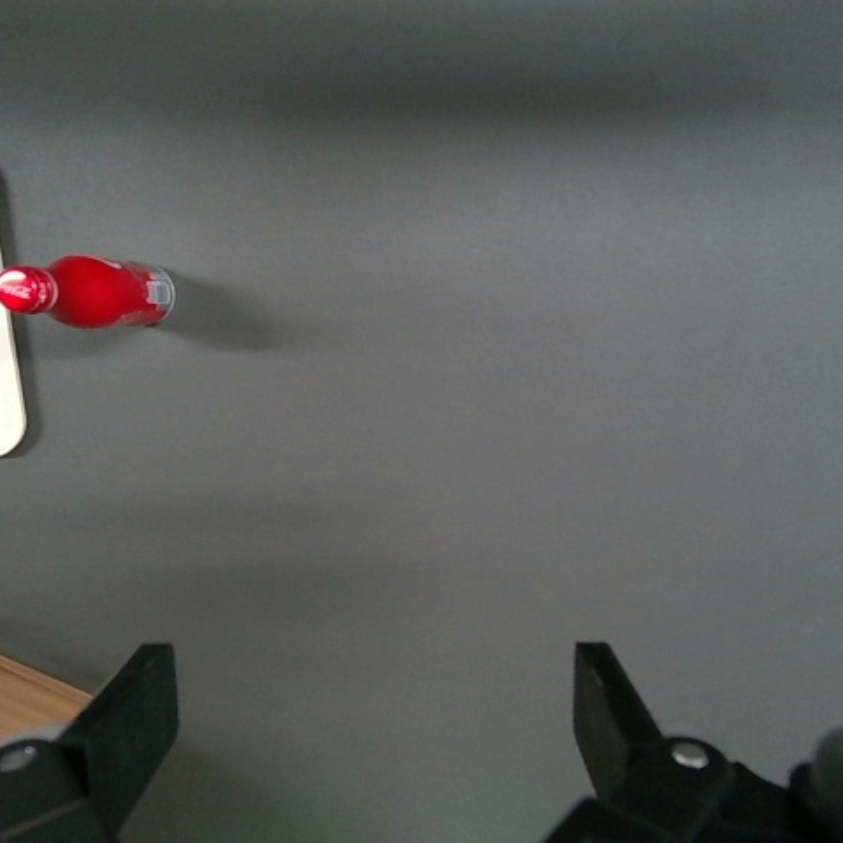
Up/down to aim the fingers at the bottle seen at (83, 290) (camera frame) ... up
fingertips to the bottle seen at (83, 290) along approach axis (inches) ... 11.3
the bottle seen at (83, 290) lateral displacement from the gripper axis (inches; positive means right) ... -7.9
